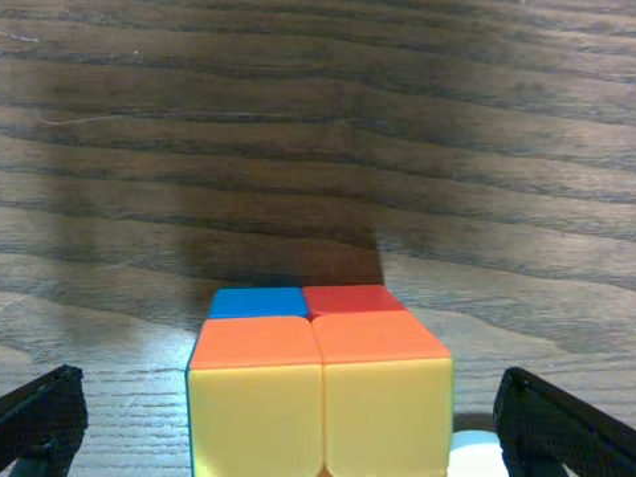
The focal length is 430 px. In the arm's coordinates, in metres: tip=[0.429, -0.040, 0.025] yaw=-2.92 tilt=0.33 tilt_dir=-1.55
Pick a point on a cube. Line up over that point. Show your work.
Cube: pixel (318, 384)
Where the gripper would land: (281, 391)
Error right in the image ≈ 0.005 m
Error up in the image ≈ 0.010 m
Image right, in the arm's axes = (cos(yaw), sin(yaw)) = (cos(-2.92), sin(-2.92)) = (-0.976, -0.220)
Image up, in the arm's axes = (-sin(yaw), cos(yaw)) = (0.220, -0.976)
Move = error right × image right + error up × image up = 0.005 × (-0.976, -0.220) + 0.010 × (0.220, -0.976) = (-0.003, -0.011) m
Target = tip + move = (0.429, -0.040) + (-0.003, -0.011) = (0.426, -0.051) m
Distance to move = √((-0.003)² + (-0.011)²) = 0.011 m
Lined up already (within 0.02 m)? 0.011 < 0.02, so yes
